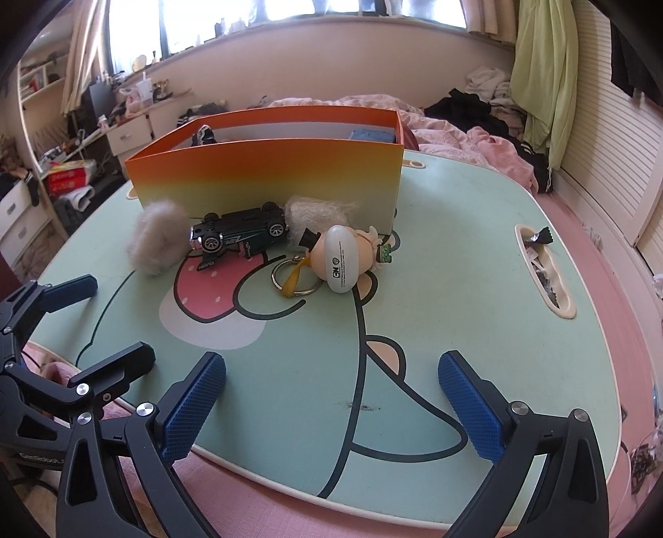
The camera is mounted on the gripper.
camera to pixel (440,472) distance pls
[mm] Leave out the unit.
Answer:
88
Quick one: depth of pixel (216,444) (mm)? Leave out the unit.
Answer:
96
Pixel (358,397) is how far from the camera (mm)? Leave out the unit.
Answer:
118
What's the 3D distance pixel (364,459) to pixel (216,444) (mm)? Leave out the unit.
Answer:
72
